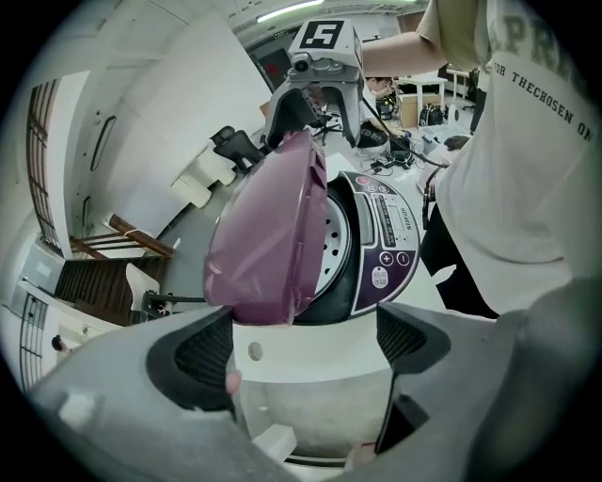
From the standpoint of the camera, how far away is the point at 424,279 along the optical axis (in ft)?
0.882

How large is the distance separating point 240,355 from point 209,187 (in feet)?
10.789

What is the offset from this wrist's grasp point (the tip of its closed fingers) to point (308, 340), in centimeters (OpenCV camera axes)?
(0.6, 20.8, 20.1)

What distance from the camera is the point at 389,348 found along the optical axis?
63 millimetres

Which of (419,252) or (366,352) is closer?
(419,252)

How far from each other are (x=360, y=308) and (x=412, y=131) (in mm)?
2626

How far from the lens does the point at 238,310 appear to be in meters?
0.077

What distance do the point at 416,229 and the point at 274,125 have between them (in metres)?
0.240

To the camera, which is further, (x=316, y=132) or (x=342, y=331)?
(x=316, y=132)

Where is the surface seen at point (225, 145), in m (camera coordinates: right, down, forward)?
(-0.984, -1.154, 1.477)

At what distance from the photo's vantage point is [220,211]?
76.93 inches

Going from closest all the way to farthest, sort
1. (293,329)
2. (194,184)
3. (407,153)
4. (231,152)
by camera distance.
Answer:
(293,329) < (407,153) < (231,152) < (194,184)

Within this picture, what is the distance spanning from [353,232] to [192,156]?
10.434ft

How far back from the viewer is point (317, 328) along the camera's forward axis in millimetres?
319

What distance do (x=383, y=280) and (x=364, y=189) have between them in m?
0.128

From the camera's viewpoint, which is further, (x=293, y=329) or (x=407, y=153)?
(x=407, y=153)

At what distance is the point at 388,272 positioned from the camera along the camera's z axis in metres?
0.134

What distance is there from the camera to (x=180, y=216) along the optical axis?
9.620 ft

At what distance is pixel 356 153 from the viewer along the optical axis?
68.92 inches

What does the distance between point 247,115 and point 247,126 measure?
0.192m

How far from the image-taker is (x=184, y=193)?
6.780ft

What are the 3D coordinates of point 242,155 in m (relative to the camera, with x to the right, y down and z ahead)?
(-0.835, -1.107, 1.699)

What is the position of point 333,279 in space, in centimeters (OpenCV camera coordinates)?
(3.9, 5.5, 17.8)

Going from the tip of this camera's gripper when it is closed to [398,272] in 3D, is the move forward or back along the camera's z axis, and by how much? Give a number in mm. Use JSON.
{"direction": "forward", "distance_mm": 23}

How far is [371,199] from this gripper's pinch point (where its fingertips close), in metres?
0.152

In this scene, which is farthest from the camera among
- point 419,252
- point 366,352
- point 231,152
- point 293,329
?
point 231,152

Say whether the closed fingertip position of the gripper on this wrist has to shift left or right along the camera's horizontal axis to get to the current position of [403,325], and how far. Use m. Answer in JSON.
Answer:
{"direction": "right", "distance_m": 0.043}
